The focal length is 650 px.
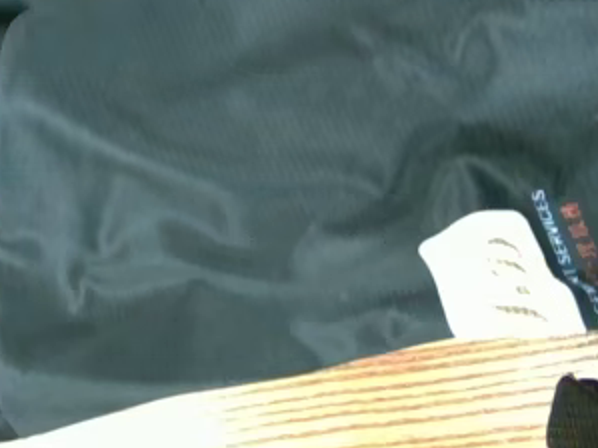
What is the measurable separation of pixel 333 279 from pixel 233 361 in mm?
46

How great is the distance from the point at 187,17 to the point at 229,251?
7.9 cm

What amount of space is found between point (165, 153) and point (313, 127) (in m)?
0.050

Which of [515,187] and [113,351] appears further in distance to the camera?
[113,351]

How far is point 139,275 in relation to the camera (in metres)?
0.224

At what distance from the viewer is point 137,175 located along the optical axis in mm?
216

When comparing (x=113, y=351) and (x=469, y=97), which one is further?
(x=113, y=351)

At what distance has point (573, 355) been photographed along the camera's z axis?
22.5 centimetres

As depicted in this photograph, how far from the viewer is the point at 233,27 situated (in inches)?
7.99

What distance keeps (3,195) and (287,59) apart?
0.109 metres

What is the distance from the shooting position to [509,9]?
19.7cm

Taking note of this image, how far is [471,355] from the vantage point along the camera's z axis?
0.226 meters

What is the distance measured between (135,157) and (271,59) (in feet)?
0.184

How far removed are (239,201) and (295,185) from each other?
0.064ft

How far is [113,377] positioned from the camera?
233 mm

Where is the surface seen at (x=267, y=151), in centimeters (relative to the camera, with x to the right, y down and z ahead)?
(-1.1, -2.4, 21.2)

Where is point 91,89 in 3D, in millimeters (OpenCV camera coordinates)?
(-69, -45, 209)

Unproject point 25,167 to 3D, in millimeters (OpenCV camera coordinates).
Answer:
(-94, -20, 216)

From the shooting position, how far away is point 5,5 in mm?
203

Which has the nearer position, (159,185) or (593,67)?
(593,67)

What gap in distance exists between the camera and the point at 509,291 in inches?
8.37
